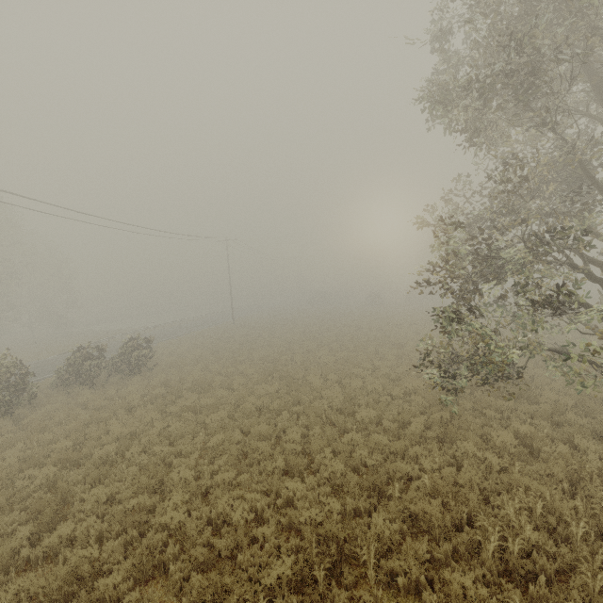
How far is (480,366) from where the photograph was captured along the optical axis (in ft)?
31.9

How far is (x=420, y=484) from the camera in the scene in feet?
24.2

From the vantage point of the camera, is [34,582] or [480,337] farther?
[480,337]

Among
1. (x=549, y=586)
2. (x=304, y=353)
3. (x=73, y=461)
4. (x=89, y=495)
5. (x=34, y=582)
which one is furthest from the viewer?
(x=304, y=353)

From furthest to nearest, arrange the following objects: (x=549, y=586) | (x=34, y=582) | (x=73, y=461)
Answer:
(x=73, y=461)
(x=34, y=582)
(x=549, y=586)

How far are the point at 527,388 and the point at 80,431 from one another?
18.8 m

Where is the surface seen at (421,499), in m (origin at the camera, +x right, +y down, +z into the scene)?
(2.77, 4.57, 6.95)

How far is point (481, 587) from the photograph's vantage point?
5137 millimetres

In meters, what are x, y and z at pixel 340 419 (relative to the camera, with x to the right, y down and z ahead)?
(1.40, 4.25, 10.83)

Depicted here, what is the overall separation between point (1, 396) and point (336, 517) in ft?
52.8

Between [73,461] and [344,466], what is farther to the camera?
[73,461]

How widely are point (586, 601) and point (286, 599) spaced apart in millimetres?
4413

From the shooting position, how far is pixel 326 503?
6965 millimetres

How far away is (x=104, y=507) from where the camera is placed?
770 centimetres

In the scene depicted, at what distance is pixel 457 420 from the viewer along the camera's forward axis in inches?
396

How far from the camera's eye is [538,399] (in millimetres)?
11570

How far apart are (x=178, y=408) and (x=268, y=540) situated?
8.81 metres

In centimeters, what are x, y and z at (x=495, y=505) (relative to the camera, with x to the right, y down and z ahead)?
(427, 450, 666)

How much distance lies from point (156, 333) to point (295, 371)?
30.1 metres

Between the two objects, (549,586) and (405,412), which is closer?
(549,586)

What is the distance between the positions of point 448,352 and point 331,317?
105 ft

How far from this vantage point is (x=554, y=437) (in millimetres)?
9117

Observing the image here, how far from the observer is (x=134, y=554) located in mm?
6457
